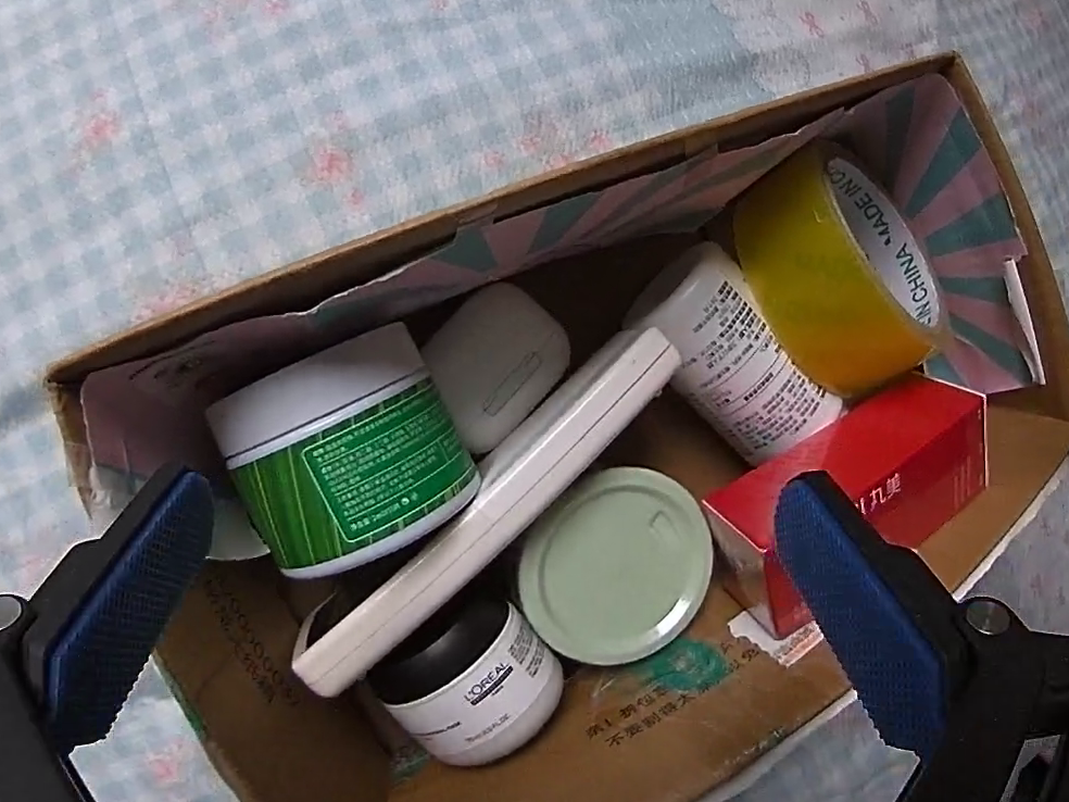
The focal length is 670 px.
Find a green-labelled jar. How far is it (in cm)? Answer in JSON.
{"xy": [351, 448], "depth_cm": 14.2}
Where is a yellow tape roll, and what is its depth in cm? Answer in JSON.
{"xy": [821, 268], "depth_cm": 18.5}
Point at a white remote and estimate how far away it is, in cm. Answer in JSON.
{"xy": [497, 508], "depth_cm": 16.0}
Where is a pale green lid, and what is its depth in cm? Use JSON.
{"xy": [616, 562], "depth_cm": 18.0}
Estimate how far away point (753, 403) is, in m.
0.20
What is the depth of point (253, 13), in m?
0.18
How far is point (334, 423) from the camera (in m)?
0.14
